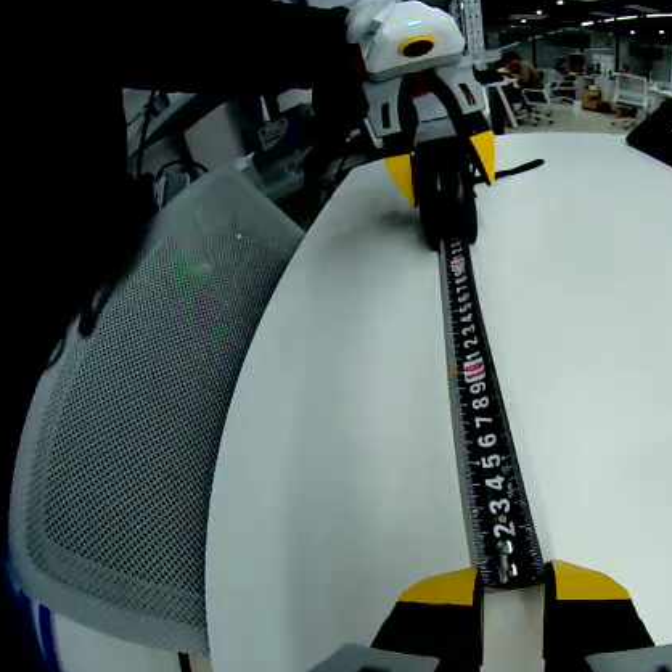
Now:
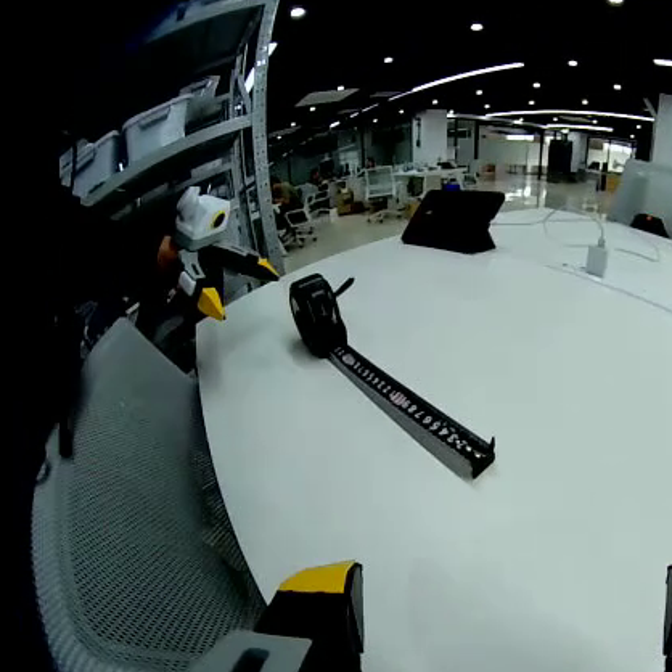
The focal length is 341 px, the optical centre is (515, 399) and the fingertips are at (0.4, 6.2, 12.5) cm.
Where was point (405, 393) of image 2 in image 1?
[483, 345]
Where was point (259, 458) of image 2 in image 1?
[287, 367]
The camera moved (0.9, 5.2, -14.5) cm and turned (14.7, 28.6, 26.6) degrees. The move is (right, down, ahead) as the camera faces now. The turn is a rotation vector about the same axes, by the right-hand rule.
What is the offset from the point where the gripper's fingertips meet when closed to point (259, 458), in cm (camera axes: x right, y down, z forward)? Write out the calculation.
In image 1: (287, 367)
Lens distortion: large, but it mostly cancels out here
Without the rotation = (287, 367) rotated by (-14.7, -28.6, -26.6) degrees = (-120, 733)
Disparity in x = -120 - 259 = -379 px
Pixels from centre = -120 - 515 = -635 px
Depth = (focal length * move right - pixels from centre * move ahead) / disparity = (341 * 0.9 - (-635) * (-14.5)) / (-379) = (306.9 - 9207.5) / (-379) = -8900.6 / (-379) = 23.5 cm
Right of the camera: about -22.6 cm
Down from the camera: about 5.2 cm
Offset = (right, down, depth) - fingertips = (-22.6, 5.2, 23.5) - (0.4, 6.2, 12.5) = (-23.0, -1.0, 11.0) cm
Between the fingers? no
